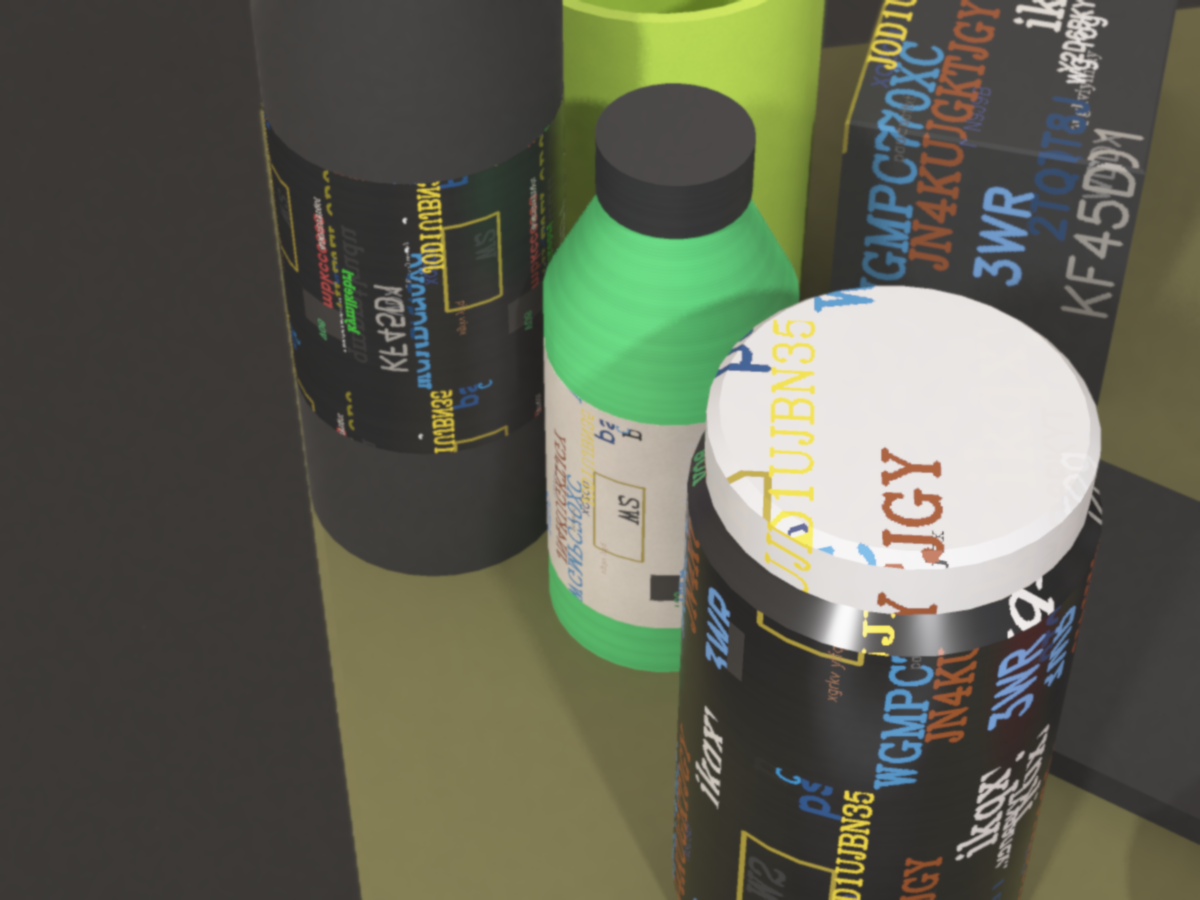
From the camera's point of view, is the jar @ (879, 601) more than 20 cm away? yes
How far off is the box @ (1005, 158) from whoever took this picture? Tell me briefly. Roughly 55.3 cm.
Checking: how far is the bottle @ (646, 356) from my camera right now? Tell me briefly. About 47.8 cm.
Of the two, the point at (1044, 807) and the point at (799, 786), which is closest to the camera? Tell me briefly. It's the point at (799, 786).
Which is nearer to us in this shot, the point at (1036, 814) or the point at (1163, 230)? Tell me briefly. The nearer one is the point at (1036, 814).
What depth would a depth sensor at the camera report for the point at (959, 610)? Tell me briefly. Its depth is about 39.6 cm.
